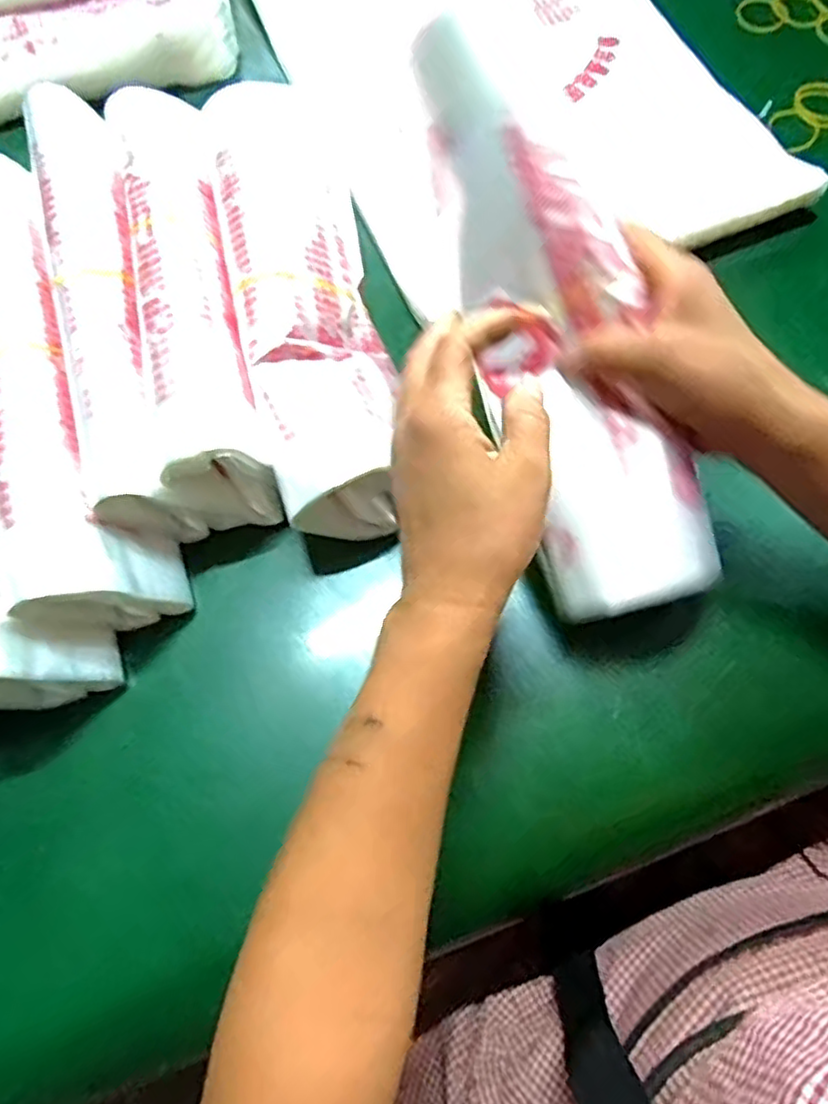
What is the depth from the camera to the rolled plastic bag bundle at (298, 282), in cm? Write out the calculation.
Edges: (246, 81), (359, 542)
Real size across the line of sight ≈ 30.1 cm
Size in pixels = √((359 - 246)² + (542 - 81)²) = 475 px
Focal length ≈ 670 px
Distance from the camera = focal length · real size / size in pixels = 670 · 30.1 / 475 = 42.5 cm
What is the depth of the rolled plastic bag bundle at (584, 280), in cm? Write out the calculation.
Edges: (454, 11), (627, 613)
Real size across the line of sight ≈ 31.4 cm
Size in pixels = √((627 - 454)² + (613 - 11)²) = 626 px
Distance from the camera = focal length · real size / size in pixels = 670 · 31.4 / 626 = 33.6 cm
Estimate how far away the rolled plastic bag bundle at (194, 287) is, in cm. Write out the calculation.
Edges: (135, 88), (225, 530)
Real size across the line of sight ≈ 28.0 cm
Size in pixels = √((225 - 135)² + (530 - 88)²) = 451 px
Distance from the camera = focal length · real size / size in pixels = 670 · 28.0 / 451 = 41.6 cm
